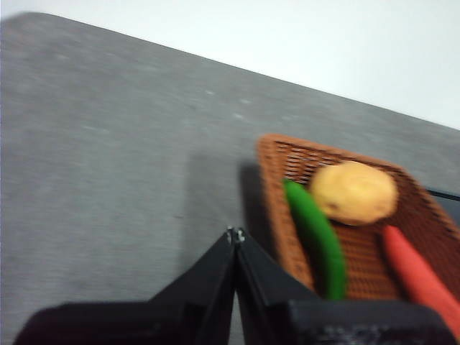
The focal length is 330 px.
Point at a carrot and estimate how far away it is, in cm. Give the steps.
Pixel: (420, 276)
Endpoints: (409, 294), (435, 273)
Size in the image = sqrt((435 - 409)**2 + (294 - 273)**2) = 33 px
True size ~ 2.9 cm
Depth = focal length * true size / size in the image = 330 * 2.9 / 33 = 29.0 cm
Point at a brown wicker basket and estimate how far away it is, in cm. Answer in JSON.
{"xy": [287, 154], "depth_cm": 37.2}
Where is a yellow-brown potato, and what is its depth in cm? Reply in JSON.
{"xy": [353, 192], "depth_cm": 31.8}
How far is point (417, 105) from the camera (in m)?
0.878
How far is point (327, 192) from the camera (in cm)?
32.5
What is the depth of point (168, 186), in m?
0.339
